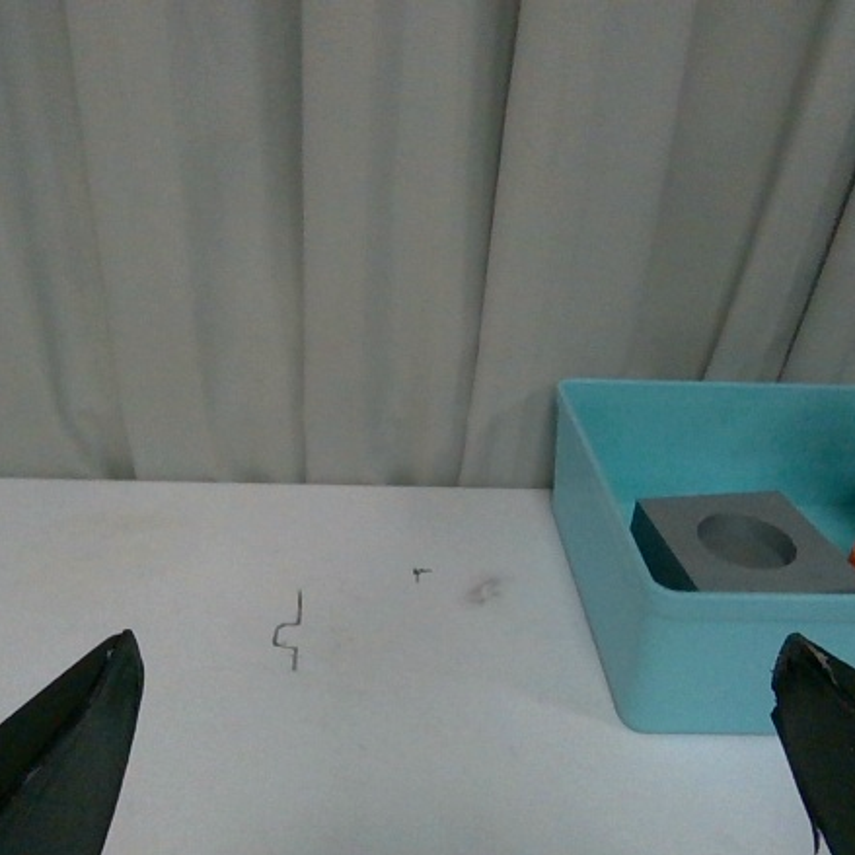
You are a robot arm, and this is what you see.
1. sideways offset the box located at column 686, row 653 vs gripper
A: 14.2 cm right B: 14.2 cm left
A
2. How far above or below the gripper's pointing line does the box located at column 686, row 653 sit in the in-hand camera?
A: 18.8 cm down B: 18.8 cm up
A
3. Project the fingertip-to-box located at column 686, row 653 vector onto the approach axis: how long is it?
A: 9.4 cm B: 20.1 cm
B
